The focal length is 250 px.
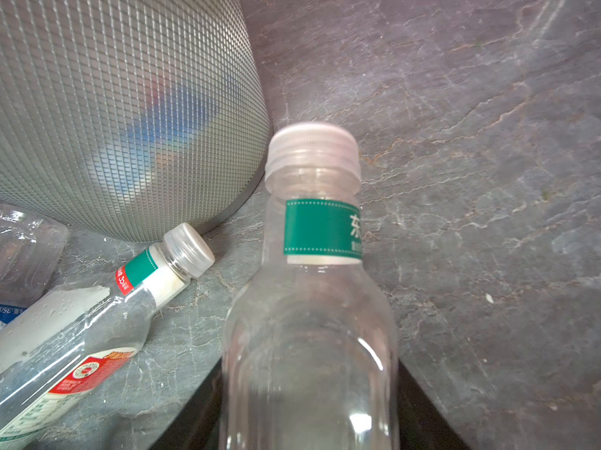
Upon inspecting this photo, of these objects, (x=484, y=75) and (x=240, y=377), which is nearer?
(x=240, y=377)

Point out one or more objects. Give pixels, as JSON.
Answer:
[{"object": "clear green-label bottle", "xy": [310, 311]}]

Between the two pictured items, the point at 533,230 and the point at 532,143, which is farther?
the point at 532,143

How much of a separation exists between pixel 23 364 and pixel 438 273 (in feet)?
0.93

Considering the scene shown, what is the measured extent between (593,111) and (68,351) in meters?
0.45

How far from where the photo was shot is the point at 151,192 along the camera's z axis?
17.4 centimetres

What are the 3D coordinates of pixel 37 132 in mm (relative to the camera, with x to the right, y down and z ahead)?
(-118, -39, 113)

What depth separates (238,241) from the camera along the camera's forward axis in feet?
0.76

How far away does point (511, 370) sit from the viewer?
16.9 centimetres

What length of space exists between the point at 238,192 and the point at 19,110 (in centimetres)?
14.5

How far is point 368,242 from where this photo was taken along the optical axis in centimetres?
21.4

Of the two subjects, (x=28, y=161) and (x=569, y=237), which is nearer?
(x=28, y=161)

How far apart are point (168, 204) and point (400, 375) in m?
0.18

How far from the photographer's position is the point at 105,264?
0.804 feet

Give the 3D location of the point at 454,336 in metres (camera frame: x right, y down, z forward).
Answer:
(0.109, 0.074, 0.181)

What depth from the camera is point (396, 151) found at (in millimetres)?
241

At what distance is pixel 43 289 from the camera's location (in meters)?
0.24

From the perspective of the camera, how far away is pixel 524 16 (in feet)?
0.92
